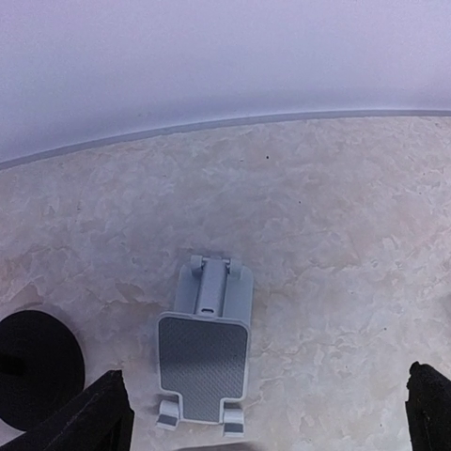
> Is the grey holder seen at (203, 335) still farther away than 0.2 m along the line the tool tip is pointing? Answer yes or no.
No
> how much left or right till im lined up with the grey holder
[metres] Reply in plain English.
The lateral move that lines the hand up with the grey holder is 0.041 m left.
